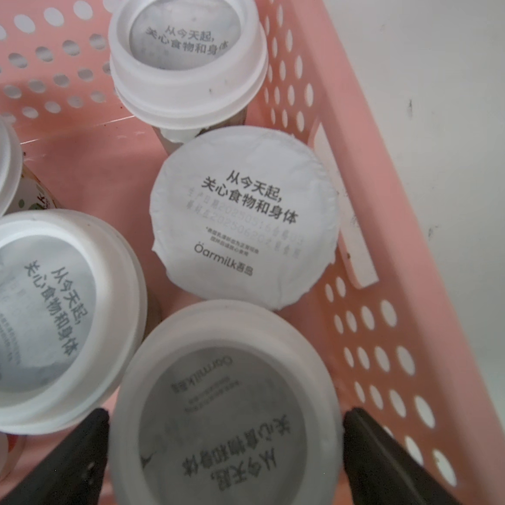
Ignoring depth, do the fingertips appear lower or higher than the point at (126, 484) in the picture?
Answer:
higher
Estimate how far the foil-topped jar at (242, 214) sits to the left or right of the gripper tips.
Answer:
0.6 centimeters to the right
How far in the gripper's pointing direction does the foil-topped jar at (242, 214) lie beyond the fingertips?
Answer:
4.3 centimeters
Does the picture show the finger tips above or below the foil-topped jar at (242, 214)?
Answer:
below
